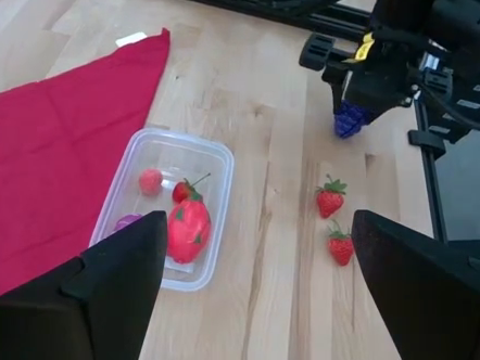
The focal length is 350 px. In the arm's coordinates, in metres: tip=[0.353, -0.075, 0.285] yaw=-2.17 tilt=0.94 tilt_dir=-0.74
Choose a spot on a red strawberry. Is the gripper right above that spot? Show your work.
Red strawberry: at (181, 192)
Spot straight below the gripper: (187, 344)
Offset right in the picture ≈ -0.018 m
Offset up in the picture ≈ 0.152 m
Picture right, in the arm's axes = (cos(yaw), sin(yaw)) = (cos(-2.17), sin(-2.17)) = (-0.564, -0.826)
Picture up, in the arm's axes = (-sin(yaw), cos(yaw)) = (0.826, -0.564)
Move = offset right × picture right + offset up × picture up = -0.018 × (-0.564, -0.826) + 0.152 × (0.826, -0.564) = (0.136, -0.071) m
Goal = tip + move = (0.353, -0.075) + (0.136, -0.071) = (0.489, -0.146) m
Length of the move = √(0.136² + (-0.071)²) = 0.153 m
Lined up (within 0.02 m)? 0.153 ≥ 0.02, so no
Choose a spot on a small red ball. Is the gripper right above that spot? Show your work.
Small red ball: at (148, 181)
Spot straight below the gripper: (187, 344)
Offset right in the picture ≈ -0.057 m
Offset up in the picture ≈ 0.167 m
Picture right, in the arm's axes = (cos(yaw), sin(yaw)) = (cos(-2.17), sin(-2.17)) = (-0.564, -0.826)
Picture up, in the arm's axes = (-sin(yaw), cos(yaw)) = (0.826, -0.564)
Move = offset right × picture right + offset up × picture up = -0.057 × (-0.564, -0.826) + 0.167 × (0.826, -0.564) = (0.170, -0.047) m
Goal = tip + move = (0.353, -0.075) + (0.170, -0.047) = (0.523, -0.122) m
Length of the move = √(0.170² + (-0.047)²) = 0.176 m
Lined up (within 0.02 m)? 0.176 ≥ 0.02, so no
